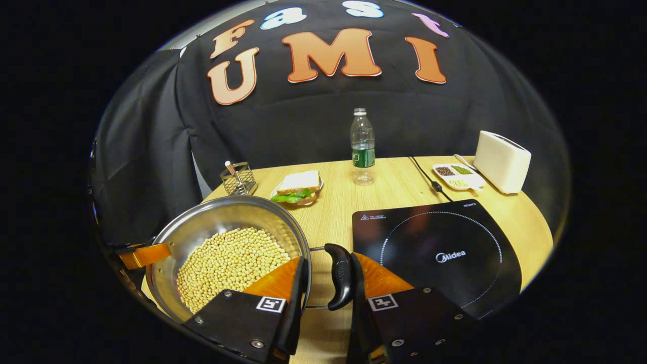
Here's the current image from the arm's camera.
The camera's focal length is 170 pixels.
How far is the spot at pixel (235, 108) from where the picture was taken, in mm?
I'd estimate 569 mm.
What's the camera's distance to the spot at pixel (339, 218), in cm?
35.4 cm or so.
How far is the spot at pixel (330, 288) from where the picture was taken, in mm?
It's about 193 mm away.
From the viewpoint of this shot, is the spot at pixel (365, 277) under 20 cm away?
Yes.
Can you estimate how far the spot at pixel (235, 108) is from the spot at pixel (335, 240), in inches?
Straight line: 28.2 in.
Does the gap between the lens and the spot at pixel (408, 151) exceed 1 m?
No.
